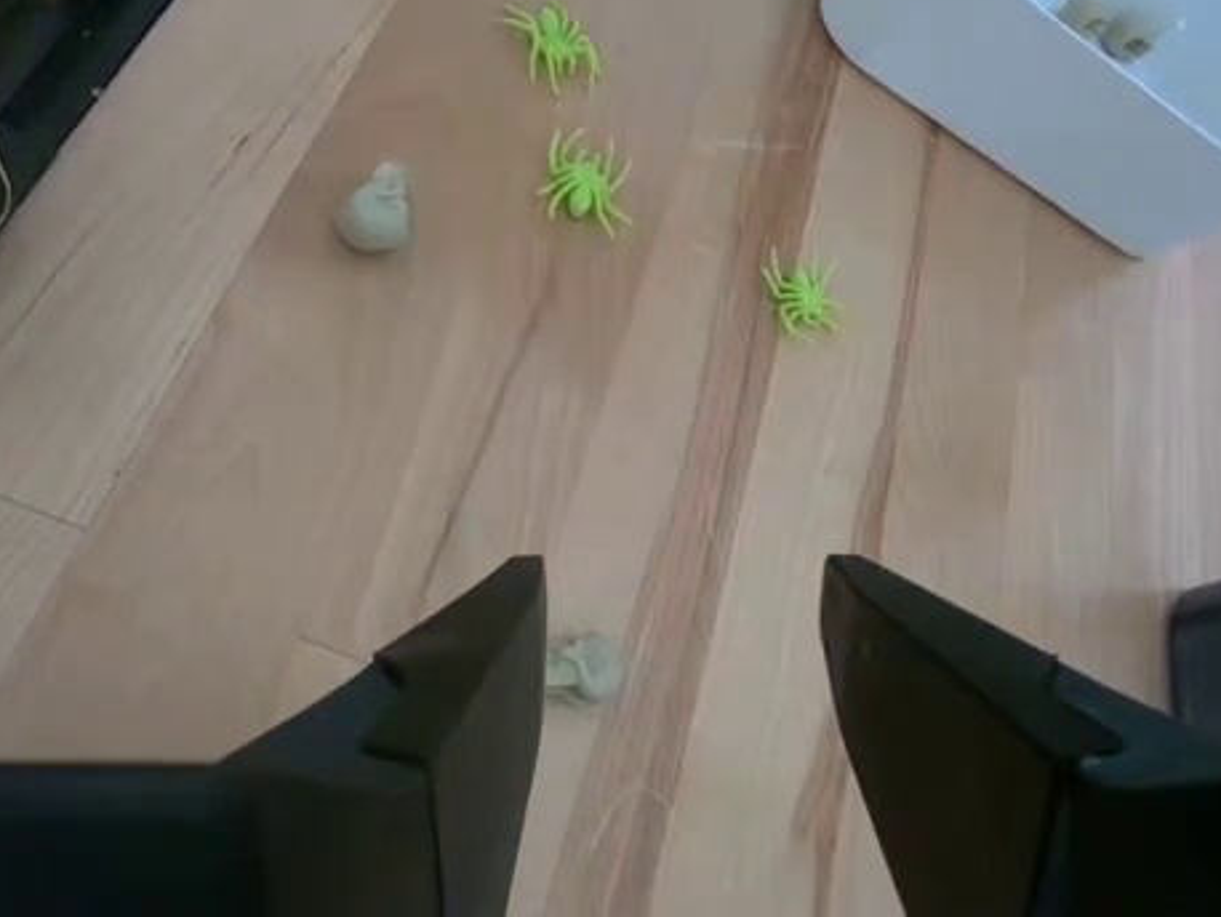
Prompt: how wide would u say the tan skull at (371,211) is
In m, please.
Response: Approximately 0.016 m

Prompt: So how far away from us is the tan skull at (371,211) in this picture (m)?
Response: Approximately 0.209 m

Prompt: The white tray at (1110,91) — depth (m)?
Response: Approximately 0.288 m

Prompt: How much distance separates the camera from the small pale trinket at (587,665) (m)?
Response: Approximately 0.205 m

